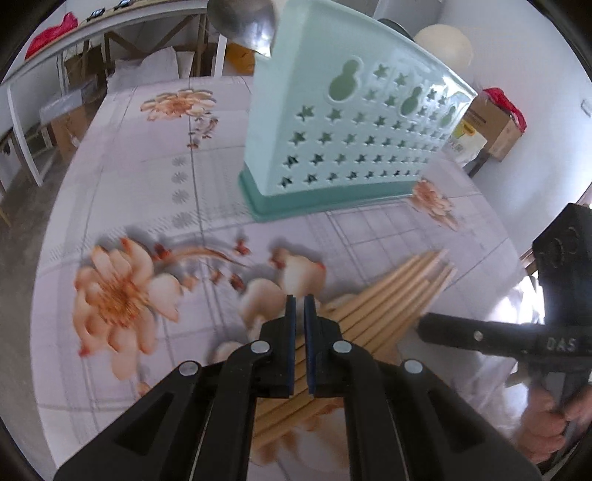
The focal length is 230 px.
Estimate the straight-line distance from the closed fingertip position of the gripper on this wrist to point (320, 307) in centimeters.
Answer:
1.4

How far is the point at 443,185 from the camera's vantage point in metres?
0.28

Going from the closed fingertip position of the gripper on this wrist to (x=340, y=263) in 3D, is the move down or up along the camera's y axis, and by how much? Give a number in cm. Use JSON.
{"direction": "up", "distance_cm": 2.5}

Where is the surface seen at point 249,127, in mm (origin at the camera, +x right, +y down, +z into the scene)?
(-31, -80, 133)

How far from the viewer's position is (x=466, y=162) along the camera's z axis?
0.92 m

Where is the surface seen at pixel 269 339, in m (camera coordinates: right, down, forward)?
(-0.011, 0.036, 0.084)

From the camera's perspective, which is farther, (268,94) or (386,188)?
(386,188)

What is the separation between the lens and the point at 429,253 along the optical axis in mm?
186

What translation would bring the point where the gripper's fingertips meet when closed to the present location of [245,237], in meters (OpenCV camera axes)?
(-0.033, -0.042, 0.016)

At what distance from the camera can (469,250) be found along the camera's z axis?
8.27 inches

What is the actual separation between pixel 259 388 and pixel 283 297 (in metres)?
0.07

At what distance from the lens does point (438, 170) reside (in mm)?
310

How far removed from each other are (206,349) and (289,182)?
0.359ft

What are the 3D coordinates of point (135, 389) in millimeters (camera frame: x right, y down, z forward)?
(-83, 72, 77)

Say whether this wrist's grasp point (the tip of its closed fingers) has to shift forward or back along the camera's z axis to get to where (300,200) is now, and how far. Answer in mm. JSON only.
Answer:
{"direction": "forward", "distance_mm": 27}

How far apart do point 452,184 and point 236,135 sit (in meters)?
0.33

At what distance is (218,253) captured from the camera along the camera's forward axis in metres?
0.14

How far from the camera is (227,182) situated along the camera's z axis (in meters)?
0.17

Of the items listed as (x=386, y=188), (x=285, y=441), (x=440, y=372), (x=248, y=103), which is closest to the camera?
(x=285, y=441)

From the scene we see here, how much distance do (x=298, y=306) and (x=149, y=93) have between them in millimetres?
382

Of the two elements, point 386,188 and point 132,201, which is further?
point 386,188

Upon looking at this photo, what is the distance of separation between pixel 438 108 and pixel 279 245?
0.16 m

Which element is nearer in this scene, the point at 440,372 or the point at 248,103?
the point at 440,372

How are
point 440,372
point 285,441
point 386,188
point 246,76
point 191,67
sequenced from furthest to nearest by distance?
point 191,67 → point 246,76 → point 386,188 → point 440,372 → point 285,441

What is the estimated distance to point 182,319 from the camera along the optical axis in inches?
4.21

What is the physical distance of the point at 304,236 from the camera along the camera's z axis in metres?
0.16

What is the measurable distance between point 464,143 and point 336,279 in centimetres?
127.8
